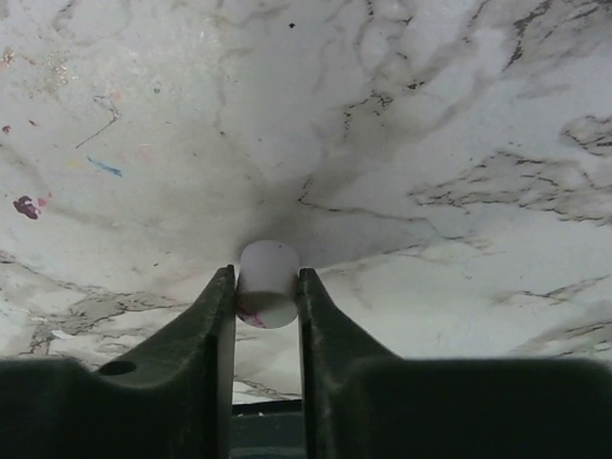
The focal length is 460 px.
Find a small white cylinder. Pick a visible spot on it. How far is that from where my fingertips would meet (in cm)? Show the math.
Where the fingertips would meet: pixel (273, 280), depth ~ 14.9 cm
Small white cylinder: pixel (268, 275), depth ~ 13.8 cm
Ahead = object depth - fingertip depth = 13.8 - 14.9 = -1.1 cm
Right of the fingertips ~ -0.1 cm
Down from the fingertips ~ -0.3 cm
Distance = sqrt(ahead**2 + right**2 + down**2) = sqrt((-1.1)**2 + (-0.1)**2 + (-0.3)**2) = 1.1 cm
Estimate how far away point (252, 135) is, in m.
0.123
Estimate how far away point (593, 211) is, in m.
0.131
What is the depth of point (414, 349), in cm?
18.5
